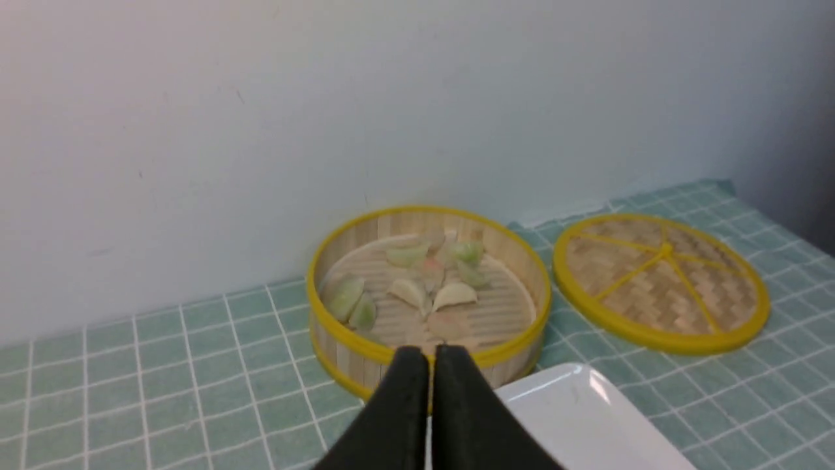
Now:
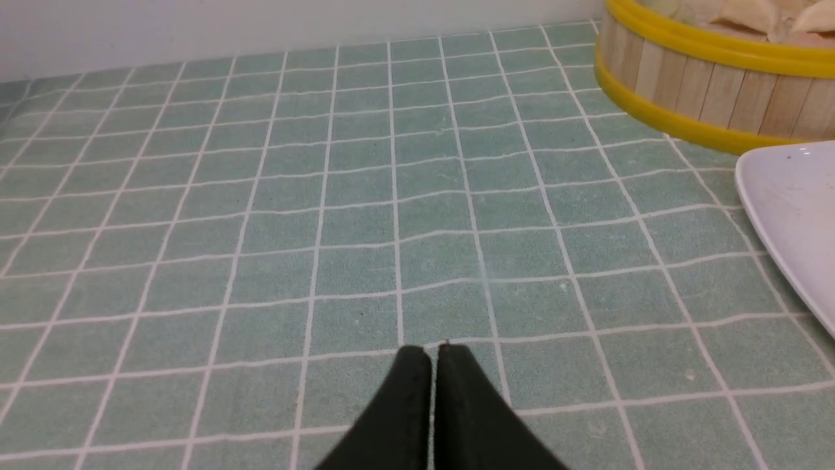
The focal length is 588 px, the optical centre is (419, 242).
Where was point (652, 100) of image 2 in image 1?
[349, 377]
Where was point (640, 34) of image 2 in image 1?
[334, 336]
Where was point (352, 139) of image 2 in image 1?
[109, 446]
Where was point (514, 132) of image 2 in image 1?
[250, 415]
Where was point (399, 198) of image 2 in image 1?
out of view
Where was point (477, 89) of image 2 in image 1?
[218, 368]
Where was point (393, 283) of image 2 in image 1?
out of view
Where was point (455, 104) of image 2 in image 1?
[200, 389]
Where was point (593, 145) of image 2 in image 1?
[311, 419]
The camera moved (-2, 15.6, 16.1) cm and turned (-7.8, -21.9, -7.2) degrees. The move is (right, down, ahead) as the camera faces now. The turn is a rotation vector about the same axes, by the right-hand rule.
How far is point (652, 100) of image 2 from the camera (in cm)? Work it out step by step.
Same point in image 1: (349, 377)
Lens distortion: small
Corrected for the turn = (349, 377) rotated by (7.8, 21.9, 7.2) degrees = (565, 301)
Shift in y = 301 - 100 = 201 px
Pixels from centre = 301 - 242 = 59 px
Depth = (focal length * move down - pixels from centre * move ahead) / shift = (588 * 15.6 - 59 * 16.1) / 201 = (9172.8 - 949.9) / 201 = 8222.9 / 201 = 40.9 cm
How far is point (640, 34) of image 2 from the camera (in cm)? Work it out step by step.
Same point in image 1: (334, 336)
Lens distortion: small
Corrected for the turn = (334, 336) rotated by (7.8, 21.9, 7.2) degrees = (555, 258)
Shift in y = 258 - 34 = 224 px
Pixels from centre = 258 - 242 = 16 px
Depth = (focal length * move down - pixels from centre * move ahead) / shift = (588 * 15.6 - 16 * 16.1) / 224 = (9172.8 - 257.6) / 224 = 8915.2 / 224 = 39.8 cm
